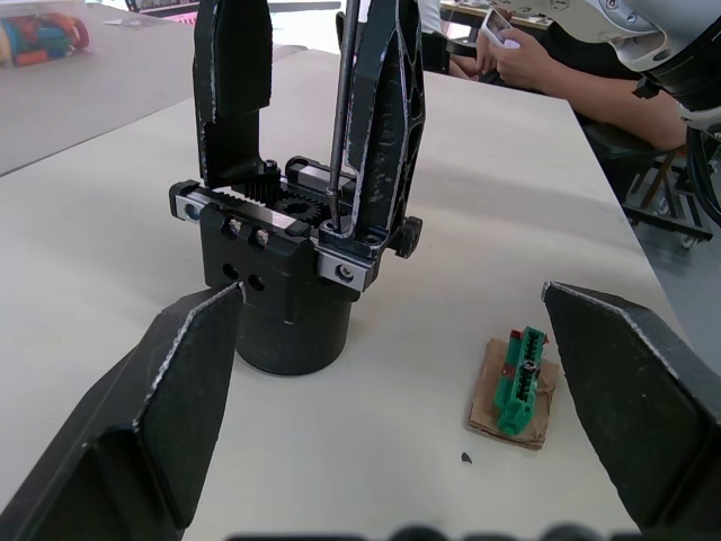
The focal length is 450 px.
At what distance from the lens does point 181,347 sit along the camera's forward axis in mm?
68

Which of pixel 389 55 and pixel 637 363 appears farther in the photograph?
pixel 389 55

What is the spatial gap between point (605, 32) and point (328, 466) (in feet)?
0.791

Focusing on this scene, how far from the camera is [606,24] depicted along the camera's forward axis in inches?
8.55

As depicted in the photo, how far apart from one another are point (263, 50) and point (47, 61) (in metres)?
0.461

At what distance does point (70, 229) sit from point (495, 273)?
0.231 meters

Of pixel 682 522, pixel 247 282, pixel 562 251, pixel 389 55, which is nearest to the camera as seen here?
pixel 682 522

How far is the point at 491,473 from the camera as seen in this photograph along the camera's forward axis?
15.0cm

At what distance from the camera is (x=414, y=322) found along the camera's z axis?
0.683 feet

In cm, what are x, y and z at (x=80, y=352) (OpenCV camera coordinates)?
(-10.8, 3.3, 17.0)

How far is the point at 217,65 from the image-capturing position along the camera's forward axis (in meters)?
0.127

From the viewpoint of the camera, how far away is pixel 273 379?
171 millimetres

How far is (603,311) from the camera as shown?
78mm

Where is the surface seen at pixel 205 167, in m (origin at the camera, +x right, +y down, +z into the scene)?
(-0.051, -0.033, 0.146)

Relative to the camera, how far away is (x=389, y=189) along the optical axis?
128mm

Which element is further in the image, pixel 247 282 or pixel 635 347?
pixel 247 282

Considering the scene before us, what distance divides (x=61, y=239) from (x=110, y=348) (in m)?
0.090

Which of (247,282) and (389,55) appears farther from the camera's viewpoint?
(247,282)

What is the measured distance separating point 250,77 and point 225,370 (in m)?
0.095

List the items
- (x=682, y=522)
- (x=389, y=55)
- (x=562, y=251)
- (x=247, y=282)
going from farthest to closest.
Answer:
1. (x=562, y=251)
2. (x=247, y=282)
3. (x=389, y=55)
4. (x=682, y=522)

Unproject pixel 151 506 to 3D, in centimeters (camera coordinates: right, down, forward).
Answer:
(-3.0, 3.4, 6.3)

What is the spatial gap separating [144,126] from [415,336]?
295mm

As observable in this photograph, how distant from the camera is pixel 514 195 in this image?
339 mm
